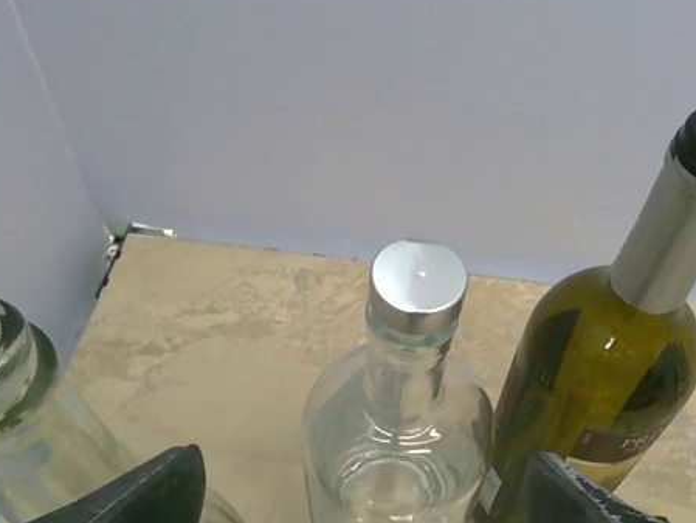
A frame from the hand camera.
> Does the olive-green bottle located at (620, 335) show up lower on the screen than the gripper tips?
No.
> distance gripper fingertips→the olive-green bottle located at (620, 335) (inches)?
6 in.
